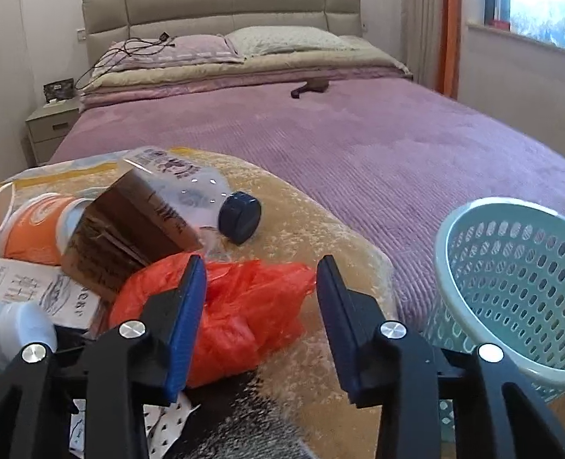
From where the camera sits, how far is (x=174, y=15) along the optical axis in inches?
66.24

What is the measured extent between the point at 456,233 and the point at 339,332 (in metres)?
0.313

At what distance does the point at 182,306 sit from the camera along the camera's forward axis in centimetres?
9.1

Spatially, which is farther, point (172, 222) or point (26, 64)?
point (26, 64)

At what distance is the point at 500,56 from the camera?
1577 mm

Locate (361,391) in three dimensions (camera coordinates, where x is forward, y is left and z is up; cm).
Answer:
(7.0, -1.8, -3.8)

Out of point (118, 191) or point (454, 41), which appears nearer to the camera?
point (118, 191)

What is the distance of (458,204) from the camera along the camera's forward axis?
2.233ft

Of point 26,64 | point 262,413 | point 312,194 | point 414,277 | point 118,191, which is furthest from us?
point 26,64

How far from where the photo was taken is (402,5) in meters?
2.160

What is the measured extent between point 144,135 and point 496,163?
3.653 ft

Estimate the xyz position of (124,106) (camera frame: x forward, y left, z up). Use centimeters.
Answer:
(128.4, 68.8, 51.9)

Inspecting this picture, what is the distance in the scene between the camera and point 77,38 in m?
1.692

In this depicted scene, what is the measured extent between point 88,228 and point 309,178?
2.063ft

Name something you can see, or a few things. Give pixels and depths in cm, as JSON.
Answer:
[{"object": "mint basket", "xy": [533, 290], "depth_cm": 34.3}, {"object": "dark cap", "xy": [237, 213], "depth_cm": 26.7}, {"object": "nightstand", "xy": [51, 126], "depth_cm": 167.3}, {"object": "purple cover", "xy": [353, 152], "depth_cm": 88.4}, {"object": "spotted white scrap", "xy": [165, 431], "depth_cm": 14.5}, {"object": "brown paper box", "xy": [133, 234], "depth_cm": 19.7}]

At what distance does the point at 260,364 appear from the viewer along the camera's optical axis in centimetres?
20.0

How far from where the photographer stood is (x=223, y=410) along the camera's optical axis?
0.175m

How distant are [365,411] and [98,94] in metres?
1.604
